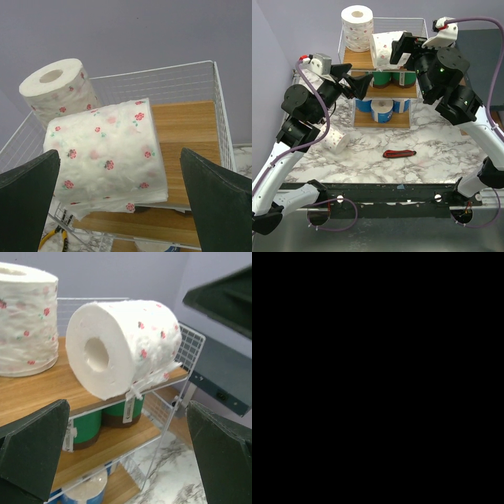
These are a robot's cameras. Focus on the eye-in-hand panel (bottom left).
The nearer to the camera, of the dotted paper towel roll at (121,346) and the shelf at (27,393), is the dotted paper towel roll.
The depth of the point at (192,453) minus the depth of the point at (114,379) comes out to four hundred ninety-nine millimetres.
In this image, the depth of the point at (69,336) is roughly two hundred fifty-nine millimetres.
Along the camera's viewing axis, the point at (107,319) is two hundred twelve millimetres out.
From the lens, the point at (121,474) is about six hundred nine millimetres away.
